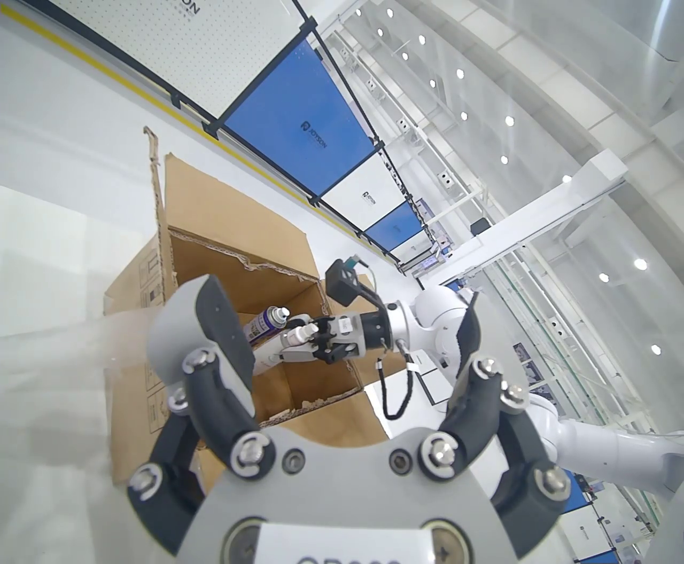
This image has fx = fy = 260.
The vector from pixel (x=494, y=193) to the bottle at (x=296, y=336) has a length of 22.6 feet.
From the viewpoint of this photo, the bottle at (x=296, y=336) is 1.2 feet away.
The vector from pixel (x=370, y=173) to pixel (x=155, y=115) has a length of 8.2 feet.
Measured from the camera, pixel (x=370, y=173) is 11.4 feet away.
